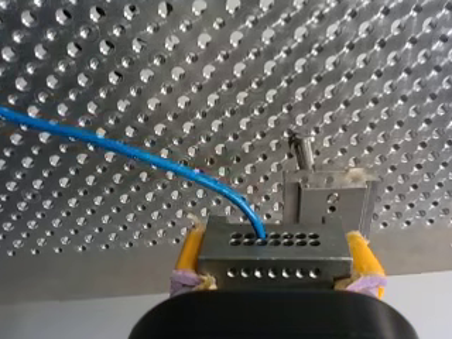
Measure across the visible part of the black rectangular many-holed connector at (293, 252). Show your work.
Physical size ≈ 4.0 cm
Edges: (201, 252), (348, 252)
Size in the image = 348 − 201 = 147 px
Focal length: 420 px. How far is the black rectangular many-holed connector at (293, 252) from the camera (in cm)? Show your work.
Distance = focal length × physical size / size in the image = 420 × 4.0 / 147 = 11.4 cm
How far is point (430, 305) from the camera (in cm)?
86.3
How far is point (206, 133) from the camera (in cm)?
30.5
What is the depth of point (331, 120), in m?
0.305
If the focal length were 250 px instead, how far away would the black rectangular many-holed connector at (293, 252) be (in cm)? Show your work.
Distance = focal length × physical size / size in the image = 250 × 4.0 / 147 = 6.8 cm
